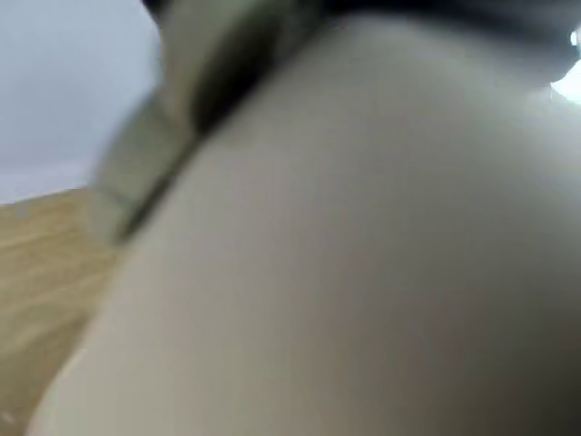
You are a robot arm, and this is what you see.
Relative to the camera, pixel (x=364, y=138) sits at a depth of 6.6 centimeters.
Along the camera's viewing axis, pixel (x=218, y=135) is 7.9 centimeters out.
The vector from pixel (x=364, y=138) to pixel (x=255, y=264) has a length of 3.9 centimeters.
The vector from pixel (x=203, y=396) to pixel (x=227, y=364) has a length of 0.8 centimeters.
Measured in 3D, the distance from pixel (x=218, y=135) to pixel (x=142, y=307) is 5.1 centimeters.
